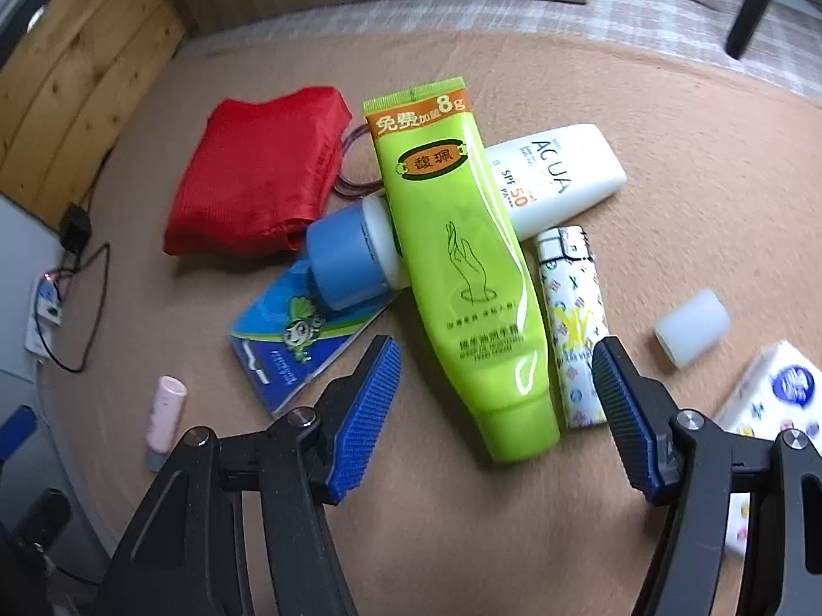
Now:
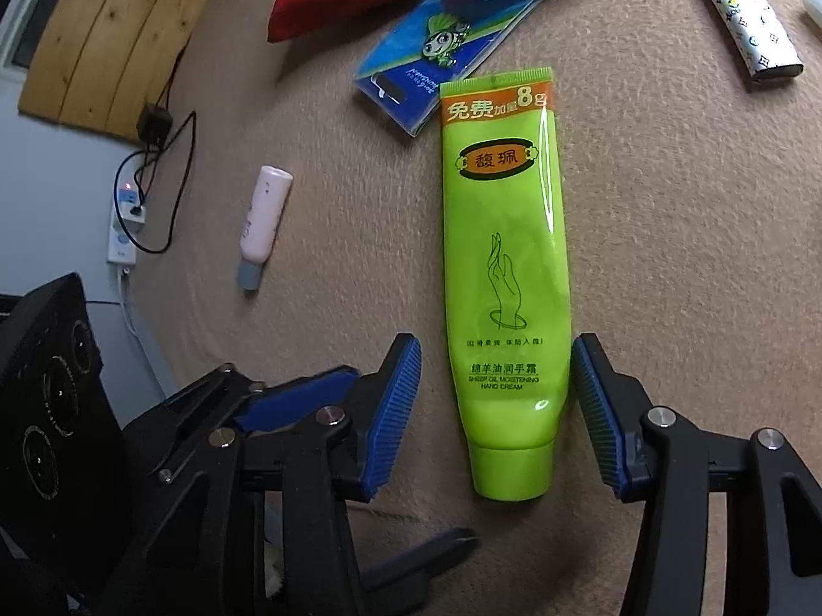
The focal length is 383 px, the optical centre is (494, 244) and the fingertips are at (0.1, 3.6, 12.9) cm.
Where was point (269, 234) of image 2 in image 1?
[170, 435]
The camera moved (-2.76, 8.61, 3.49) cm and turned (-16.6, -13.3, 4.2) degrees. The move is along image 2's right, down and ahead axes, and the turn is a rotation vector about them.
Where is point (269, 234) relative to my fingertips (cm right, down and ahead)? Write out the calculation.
Same point in image 1: (170, 435)
Lens distortion: too large to triangulate
Depth by eye ≈ 19.0 cm
Right of the camera ≈ -12.7 cm
Down from the camera ≈ -0.6 cm
From the fingertips = (right, down, depth) − fingertips = (-12.7, -0.6, 19.0) − (0.1, 3.6, 12.9) = (-12.8, -4.2, 6.1) cm
Between the fingers? no
